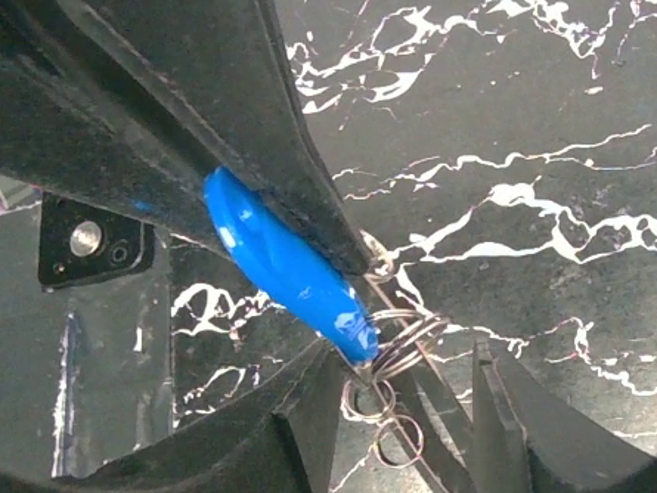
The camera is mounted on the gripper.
[request] I'd like to know which is nearer the camera: the point at (604,244) or the point at (462,127).
[reply] point at (604,244)
[request] Which is closer to where the photo was taken from, the point at (118,315) or the point at (471,334)?
[reply] point at (471,334)
[request] the depth at the point at (504,245) in m? No need to be exact. Digits only.
[reply] 0.29
[request] Of the two, the point at (417,18) and the point at (520,157), which one is farther back?
[reply] point at (417,18)
